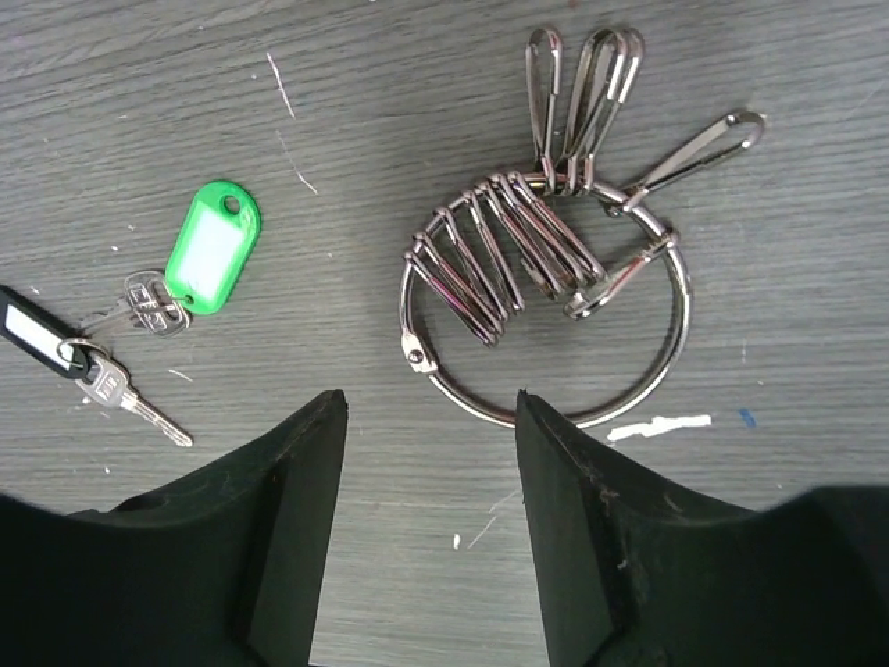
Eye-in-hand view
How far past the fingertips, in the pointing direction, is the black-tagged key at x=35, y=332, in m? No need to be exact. That'd be 0.05 m.
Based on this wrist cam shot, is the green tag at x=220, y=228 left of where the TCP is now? yes
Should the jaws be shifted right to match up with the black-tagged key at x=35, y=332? no
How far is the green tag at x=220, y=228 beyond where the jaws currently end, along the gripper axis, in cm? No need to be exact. Close to 5 cm.
